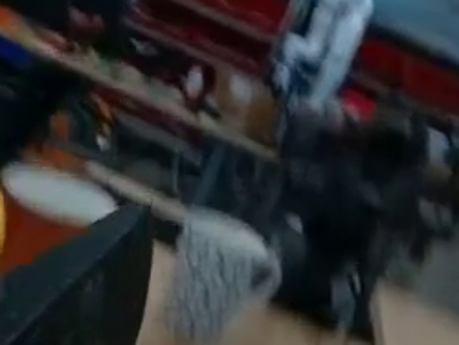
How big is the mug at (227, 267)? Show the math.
Physical span ≈ 12.5 cm
Edges: (213, 343), (236, 220)
Span in the image = √((236 - 213)² + (343 - 220)²) = 125 px
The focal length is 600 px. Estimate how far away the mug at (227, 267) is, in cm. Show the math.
Distance from the camera = focal length · physical span / span in the image = 600 · 12.5 / 125 = 60.0 cm
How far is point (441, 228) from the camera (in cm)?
60.2
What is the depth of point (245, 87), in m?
3.241
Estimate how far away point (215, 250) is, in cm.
57.0
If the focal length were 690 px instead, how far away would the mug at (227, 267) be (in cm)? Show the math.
Distance from the camera = focal length · physical span / span in the image = 690 · 12.5 / 125 = 69.0 cm
